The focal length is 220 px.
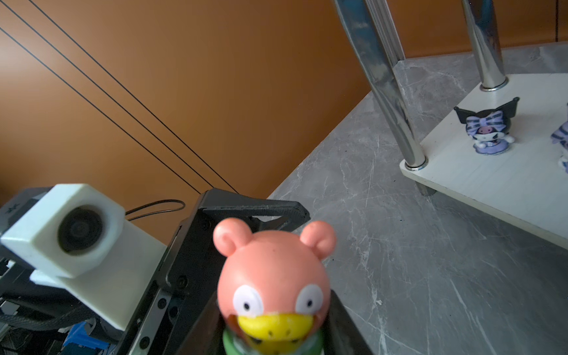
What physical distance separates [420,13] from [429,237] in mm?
543

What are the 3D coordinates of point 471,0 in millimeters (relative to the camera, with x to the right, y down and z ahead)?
(230, -203, 281)

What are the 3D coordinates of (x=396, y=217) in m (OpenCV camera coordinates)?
(0.186, 0.062, 0.379)

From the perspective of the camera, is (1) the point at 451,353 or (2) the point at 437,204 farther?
(2) the point at 437,204

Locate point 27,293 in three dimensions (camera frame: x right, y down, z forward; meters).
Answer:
(-0.174, 0.074, 0.143)

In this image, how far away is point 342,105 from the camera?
0.700m

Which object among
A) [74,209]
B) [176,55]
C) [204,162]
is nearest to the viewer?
[74,209]

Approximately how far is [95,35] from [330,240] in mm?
609

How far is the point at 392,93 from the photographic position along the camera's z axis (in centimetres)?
27.3

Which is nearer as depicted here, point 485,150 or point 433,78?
point 485,150

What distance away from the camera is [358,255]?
37.7 cm

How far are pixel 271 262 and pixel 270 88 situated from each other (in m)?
0.588

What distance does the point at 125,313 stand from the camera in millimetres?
129

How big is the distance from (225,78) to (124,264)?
508 mm

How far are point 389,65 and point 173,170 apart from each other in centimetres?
53.0

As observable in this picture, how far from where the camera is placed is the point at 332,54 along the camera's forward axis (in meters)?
0.637

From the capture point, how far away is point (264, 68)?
0.578 m

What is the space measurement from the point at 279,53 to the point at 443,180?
471 millimetres

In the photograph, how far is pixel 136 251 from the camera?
5.55 inches

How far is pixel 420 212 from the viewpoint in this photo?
14.18 inches

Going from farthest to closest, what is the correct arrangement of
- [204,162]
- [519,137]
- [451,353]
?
[204,162], [519,137], [451,353]

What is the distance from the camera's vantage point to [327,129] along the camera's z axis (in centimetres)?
70.7

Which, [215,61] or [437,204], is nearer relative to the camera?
[437,204]
